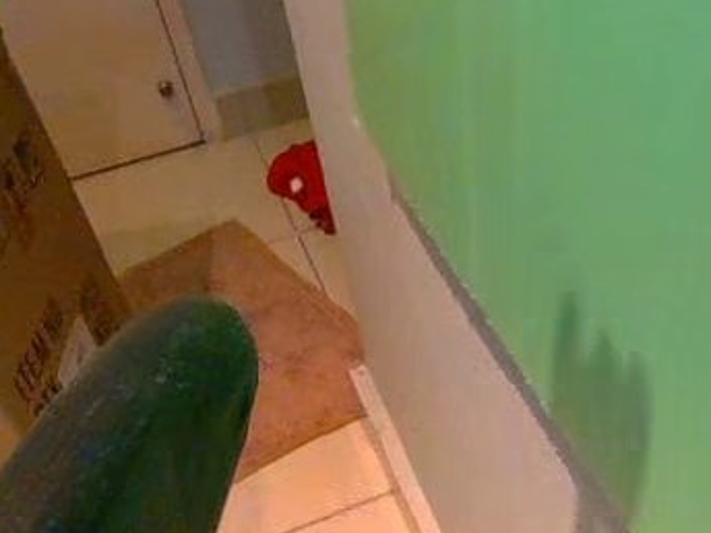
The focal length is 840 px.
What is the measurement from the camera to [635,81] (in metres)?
0.178

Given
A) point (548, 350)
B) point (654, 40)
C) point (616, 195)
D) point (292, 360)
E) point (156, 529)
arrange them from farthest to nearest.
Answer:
point (292, 360) → point (548, 350) → point (616, 195) → point (654, 40) → point (156, 529)

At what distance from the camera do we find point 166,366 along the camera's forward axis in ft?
0.265

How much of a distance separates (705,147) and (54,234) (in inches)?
32.73

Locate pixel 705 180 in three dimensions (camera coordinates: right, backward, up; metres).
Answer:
(0.072, -0.162, 0.018)

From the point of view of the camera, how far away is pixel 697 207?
16.7cm

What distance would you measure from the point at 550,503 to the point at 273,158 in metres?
1.044

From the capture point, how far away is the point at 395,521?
875 mm

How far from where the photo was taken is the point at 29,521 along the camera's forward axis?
0.063 m

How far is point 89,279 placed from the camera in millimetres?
950

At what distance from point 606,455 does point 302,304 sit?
860 mm

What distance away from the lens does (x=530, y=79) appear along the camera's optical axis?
230 mm

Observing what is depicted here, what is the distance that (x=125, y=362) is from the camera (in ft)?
0.267

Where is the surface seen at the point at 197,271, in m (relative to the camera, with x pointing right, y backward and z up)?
(-0.220, -1.193, -0.008)

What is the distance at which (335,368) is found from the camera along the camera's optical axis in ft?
3.312

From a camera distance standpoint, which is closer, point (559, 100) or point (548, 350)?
point (559, 100)

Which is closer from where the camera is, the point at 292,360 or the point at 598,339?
the point at 598,339

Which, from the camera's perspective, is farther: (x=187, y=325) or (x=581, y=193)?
(x=581, y=193)

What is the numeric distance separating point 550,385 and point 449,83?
0.113 m

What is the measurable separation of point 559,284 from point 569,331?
0.050 ft

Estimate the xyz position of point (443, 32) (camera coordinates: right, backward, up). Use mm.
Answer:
(31, -287, 82)

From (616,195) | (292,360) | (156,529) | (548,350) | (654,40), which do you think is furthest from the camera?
(292,360)
